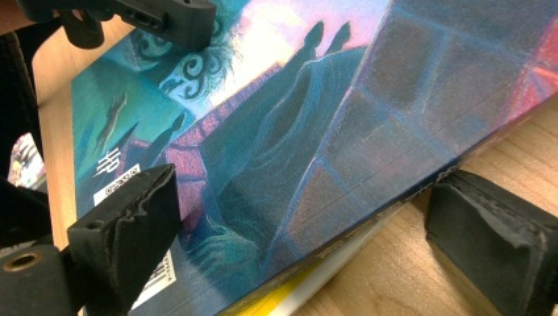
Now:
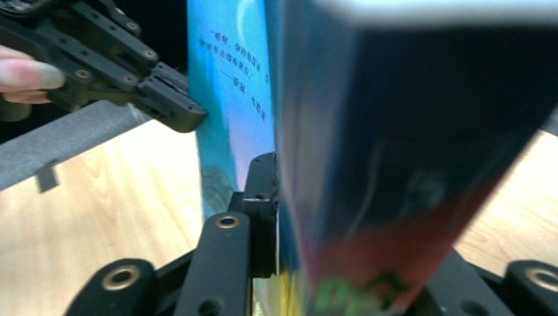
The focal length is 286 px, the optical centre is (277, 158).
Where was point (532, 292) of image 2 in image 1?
out of view
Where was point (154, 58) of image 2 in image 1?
moved
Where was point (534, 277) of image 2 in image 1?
out of view
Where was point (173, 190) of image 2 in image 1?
out of view
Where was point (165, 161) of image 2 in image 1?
out of view
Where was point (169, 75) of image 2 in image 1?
moved
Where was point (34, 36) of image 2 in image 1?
out of view
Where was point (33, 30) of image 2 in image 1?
out of view
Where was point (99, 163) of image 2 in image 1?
out of view
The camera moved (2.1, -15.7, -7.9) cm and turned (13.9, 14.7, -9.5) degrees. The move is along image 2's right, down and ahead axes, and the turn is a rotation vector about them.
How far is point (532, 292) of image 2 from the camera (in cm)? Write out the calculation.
Same point in image 1: out of view, so can't triangulate
Depth ≈ 5.4 cm
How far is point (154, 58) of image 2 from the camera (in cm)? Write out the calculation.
Same point in image 1: it moved, so can't triangulate
Depth ≈ 17.9 cm
